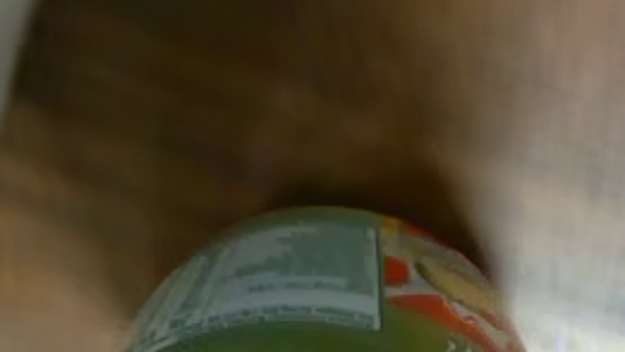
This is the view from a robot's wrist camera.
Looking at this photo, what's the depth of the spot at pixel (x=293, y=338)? about 8.2 centimetres
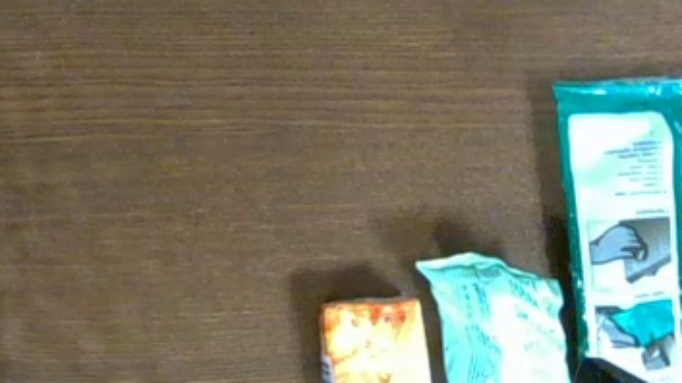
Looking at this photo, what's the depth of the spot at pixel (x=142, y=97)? about 35.2 centimetres
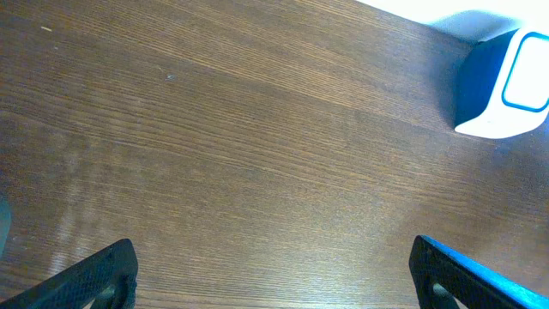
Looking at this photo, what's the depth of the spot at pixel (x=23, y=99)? about 27.5 centimetres
